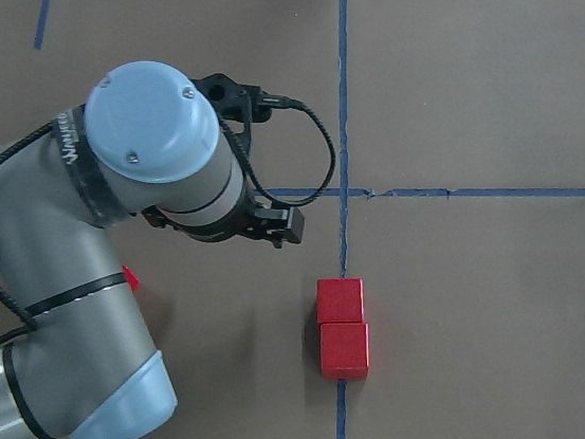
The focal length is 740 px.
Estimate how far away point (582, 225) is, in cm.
89.0
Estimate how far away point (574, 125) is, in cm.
93.4
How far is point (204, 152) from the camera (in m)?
0.499
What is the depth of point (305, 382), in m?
0.818
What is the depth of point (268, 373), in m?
0.819
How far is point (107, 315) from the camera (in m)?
0.496
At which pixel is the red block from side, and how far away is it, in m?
(344, 346), 0.779 m
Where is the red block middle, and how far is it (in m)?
(339, 298), 0.795 m
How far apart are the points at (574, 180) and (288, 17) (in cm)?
43.4
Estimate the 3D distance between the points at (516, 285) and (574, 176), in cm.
16.5
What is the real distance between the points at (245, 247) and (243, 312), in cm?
8.0
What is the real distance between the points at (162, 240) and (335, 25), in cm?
37.1
